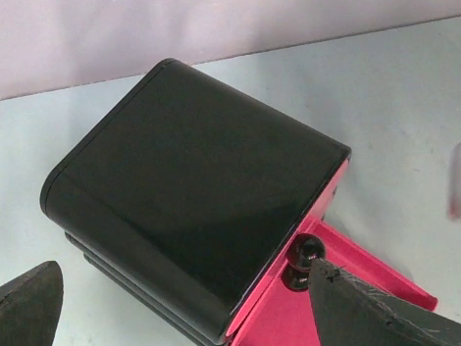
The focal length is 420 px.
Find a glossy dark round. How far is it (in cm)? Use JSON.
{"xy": [310, 246], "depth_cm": 32.9}
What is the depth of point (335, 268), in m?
0.13
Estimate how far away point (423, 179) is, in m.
0.52
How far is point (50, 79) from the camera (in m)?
0.64
